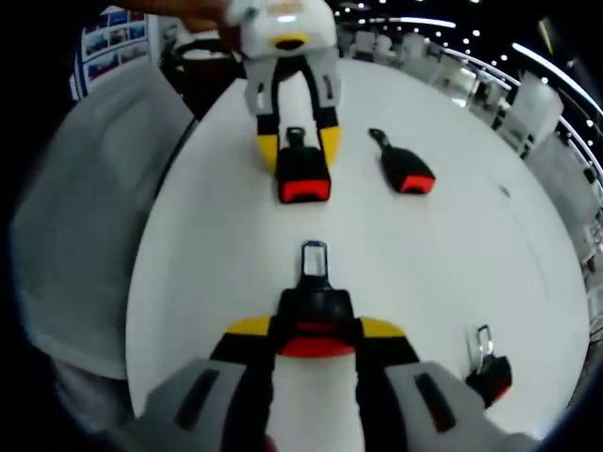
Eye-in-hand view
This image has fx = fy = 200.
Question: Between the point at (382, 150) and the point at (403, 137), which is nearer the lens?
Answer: The point at (382, 150).

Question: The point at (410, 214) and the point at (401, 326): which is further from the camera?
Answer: The point at (410, 214).

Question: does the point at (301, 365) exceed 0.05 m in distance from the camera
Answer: Yep.

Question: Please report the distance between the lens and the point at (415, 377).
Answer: 0.048 m.

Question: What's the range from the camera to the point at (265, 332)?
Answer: 0.086 m.

